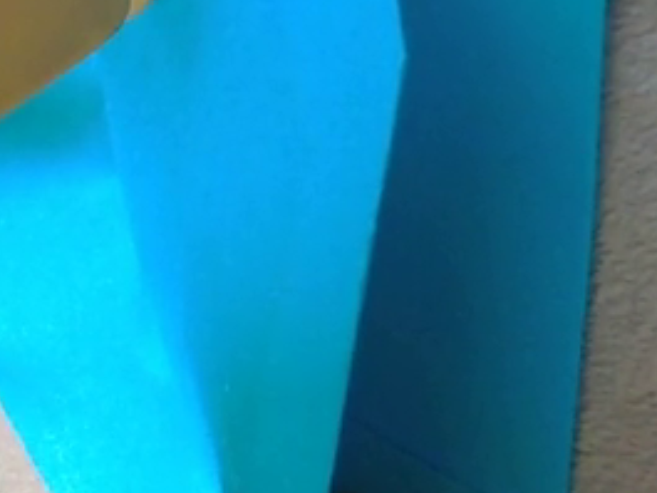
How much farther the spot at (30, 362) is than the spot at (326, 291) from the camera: 43 mm.
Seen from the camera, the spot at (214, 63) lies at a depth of 83 mm.
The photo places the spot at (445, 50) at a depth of 67 mm.
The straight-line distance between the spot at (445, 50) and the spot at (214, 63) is 24 mm.
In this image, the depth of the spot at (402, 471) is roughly 84 mm.
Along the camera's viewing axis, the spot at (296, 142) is 80 mm out.
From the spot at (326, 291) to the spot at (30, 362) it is 58 mm.
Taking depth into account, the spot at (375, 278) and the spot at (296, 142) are 13 mm apart.
